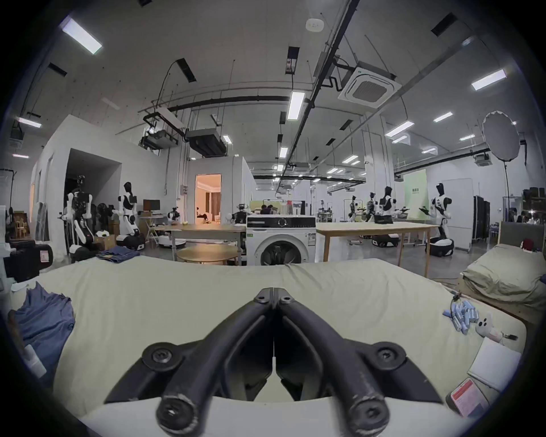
[request] If I'm looking through this camera, how far away is the spot at (246, 280)?
[reply] 0.69 m.
[request] Depth reading at the spot at (376, 315)?
[reply] 0.37 m.
[request] How much distance separates the camera from the spot at (347, 128)?
[reply] 7.05 m.
[request] Can you tell how far the spot at (240, 96) is from the camera?
[reply] 3.17 m.
[request] Measure how far the spot at (347, 128) and the spot at (240, 96) are from each other.
[reply] 6.32 m.
